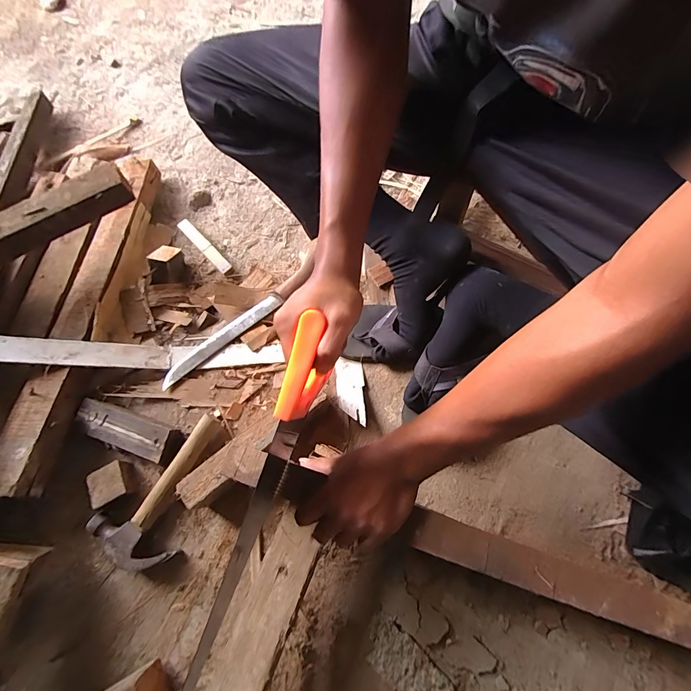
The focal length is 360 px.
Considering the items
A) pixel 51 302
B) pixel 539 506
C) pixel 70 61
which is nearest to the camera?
pixel 539 506

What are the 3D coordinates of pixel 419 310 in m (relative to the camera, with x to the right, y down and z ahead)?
(0.110, -0.053, 0.541)

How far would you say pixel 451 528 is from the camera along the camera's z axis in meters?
0.378

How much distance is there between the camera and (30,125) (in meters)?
0.848

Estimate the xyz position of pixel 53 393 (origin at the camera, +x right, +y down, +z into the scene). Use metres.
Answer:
(-0.432, 0.070, 0.537)

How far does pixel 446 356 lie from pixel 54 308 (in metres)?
0.649

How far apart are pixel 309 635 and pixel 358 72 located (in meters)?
0.621

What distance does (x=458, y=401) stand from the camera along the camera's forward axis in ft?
1.001

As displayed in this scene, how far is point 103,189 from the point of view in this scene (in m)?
0.568

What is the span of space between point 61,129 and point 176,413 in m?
0.830

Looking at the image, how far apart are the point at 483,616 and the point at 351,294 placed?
431 mm

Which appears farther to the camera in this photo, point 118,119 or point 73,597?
point 118,119

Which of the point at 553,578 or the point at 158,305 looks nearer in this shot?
the point at 553,578

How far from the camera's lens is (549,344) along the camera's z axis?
0.235 metres

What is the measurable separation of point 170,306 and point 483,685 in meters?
0.716

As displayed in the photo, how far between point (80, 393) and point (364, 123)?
564 mm

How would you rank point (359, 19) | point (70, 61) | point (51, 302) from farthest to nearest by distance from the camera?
point (70, 61) > point (51, 302) > point (359, 19)

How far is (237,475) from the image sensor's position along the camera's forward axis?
1.292 feet

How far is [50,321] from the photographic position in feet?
1.986

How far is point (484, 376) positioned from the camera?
0.936 ft

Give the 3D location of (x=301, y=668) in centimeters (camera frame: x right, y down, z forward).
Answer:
(-5.4, 39.5, 44.2)

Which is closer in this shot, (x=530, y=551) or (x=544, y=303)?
(x=530, y=551)

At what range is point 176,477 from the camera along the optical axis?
51.0cm
